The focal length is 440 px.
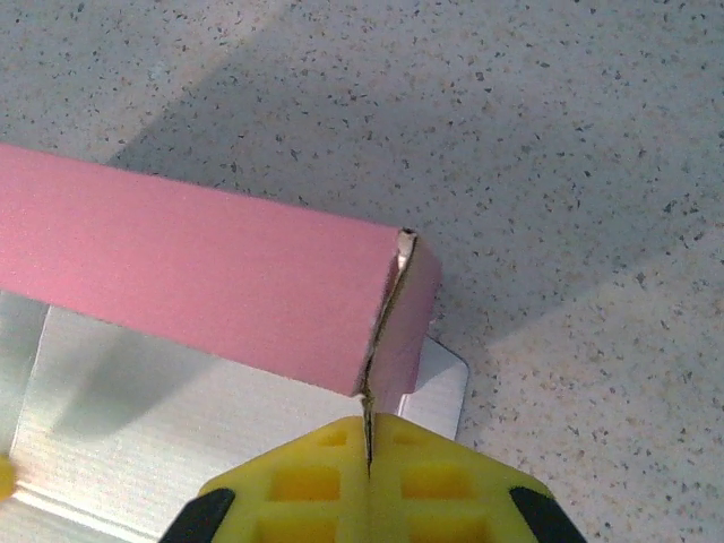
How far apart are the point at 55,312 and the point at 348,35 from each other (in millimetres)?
206

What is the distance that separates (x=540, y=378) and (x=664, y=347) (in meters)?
0.05

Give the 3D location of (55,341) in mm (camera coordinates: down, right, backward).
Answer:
(34, -160, -228)

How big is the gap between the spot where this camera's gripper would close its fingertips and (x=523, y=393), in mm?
114

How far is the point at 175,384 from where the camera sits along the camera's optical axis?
213 millimetres

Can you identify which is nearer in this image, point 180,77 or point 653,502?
point 653,502

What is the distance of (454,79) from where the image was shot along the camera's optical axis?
0.20 m

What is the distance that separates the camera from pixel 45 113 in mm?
242

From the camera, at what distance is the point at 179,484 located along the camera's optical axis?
0.21 metres

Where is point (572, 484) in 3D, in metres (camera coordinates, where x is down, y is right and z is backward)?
(0.085, 0.085, -0.178)

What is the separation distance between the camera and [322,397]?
0.655ft

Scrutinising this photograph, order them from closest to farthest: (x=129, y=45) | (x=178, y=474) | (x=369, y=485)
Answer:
(x=369, y=485)
(x=178, y=474)
(x=129, y=45)

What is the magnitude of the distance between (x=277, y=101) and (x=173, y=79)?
61mm

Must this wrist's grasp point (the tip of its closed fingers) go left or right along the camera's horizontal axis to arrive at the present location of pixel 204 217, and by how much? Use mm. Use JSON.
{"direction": "left", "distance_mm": 30}

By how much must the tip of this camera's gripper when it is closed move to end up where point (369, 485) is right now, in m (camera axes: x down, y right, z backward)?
(-0.004, -0.001, 0.029)

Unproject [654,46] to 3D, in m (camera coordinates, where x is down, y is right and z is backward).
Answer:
(-0.098, 0.125, -0.188)

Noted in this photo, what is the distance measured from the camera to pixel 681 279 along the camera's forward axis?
178 mm

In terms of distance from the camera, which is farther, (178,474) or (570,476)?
(178,474)

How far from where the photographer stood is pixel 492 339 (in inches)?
7.44

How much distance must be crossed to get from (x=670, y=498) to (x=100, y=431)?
25.6 centimetres

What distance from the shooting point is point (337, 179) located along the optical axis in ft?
0.68

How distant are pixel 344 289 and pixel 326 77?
0.17 metres

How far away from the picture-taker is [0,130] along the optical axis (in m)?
0.25

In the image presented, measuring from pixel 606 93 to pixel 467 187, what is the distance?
0.07 m

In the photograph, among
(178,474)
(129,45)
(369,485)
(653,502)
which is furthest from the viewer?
(129,45)

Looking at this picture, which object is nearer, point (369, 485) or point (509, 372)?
point (369, 485)

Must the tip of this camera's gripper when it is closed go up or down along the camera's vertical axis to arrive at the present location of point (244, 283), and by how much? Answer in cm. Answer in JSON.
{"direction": "up", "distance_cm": 3.3}
